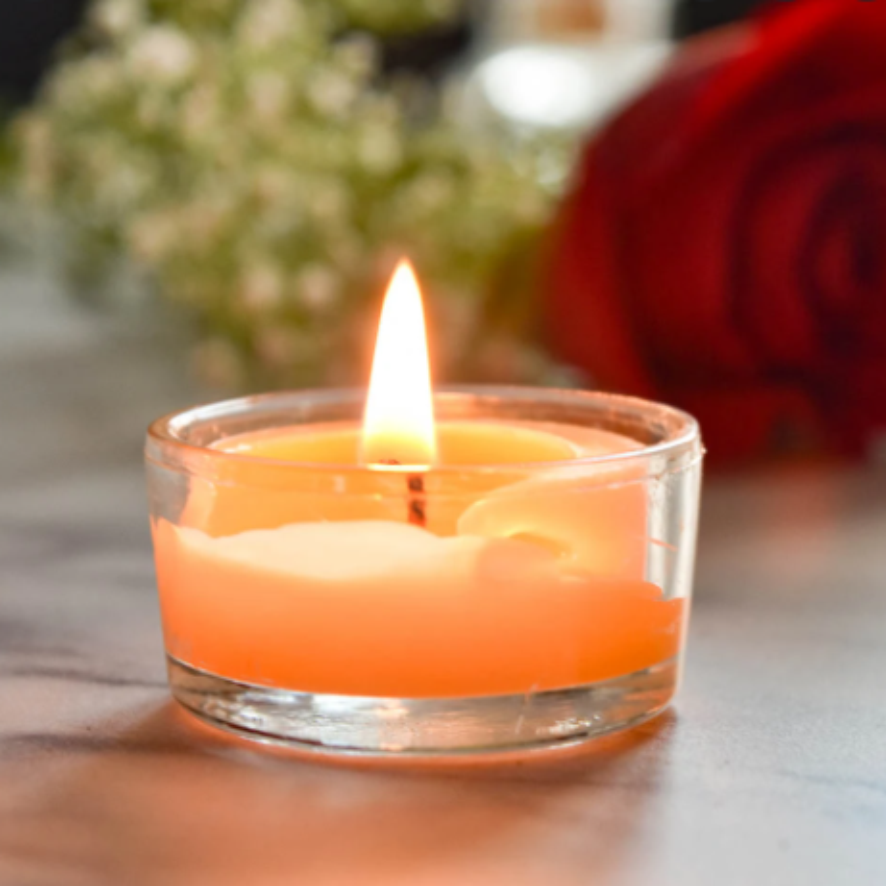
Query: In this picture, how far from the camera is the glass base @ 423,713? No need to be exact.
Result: Its depth is about 20 cm.
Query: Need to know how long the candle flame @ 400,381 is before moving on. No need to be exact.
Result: That's around 2 cm.
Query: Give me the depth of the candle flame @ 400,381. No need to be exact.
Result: About 22 cm from the camera.
